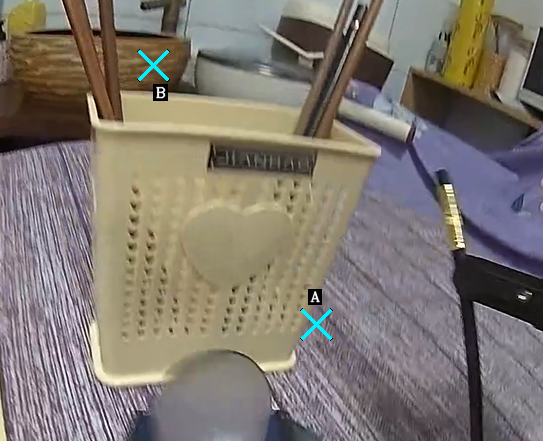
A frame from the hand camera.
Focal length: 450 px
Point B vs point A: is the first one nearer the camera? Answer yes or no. No.
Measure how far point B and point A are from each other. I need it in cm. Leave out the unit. 64.2
